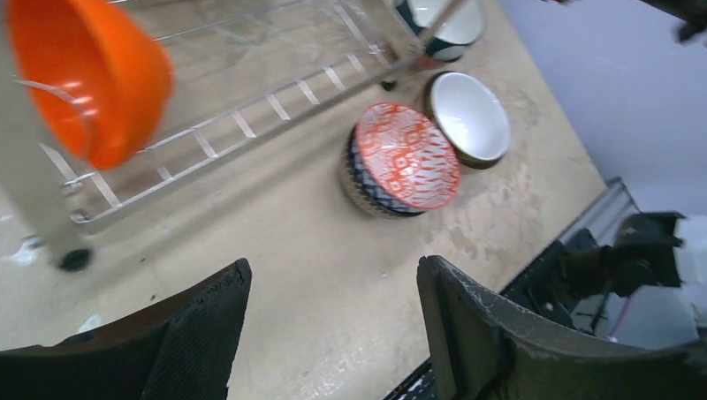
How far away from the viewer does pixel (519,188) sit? around 0.557 m
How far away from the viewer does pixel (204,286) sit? around 0.112 m
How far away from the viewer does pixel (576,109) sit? around 0.707 m
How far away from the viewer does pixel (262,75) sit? around 0.407 m
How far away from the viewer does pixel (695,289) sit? around 0.670 m
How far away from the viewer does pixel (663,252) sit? around 0.403 m
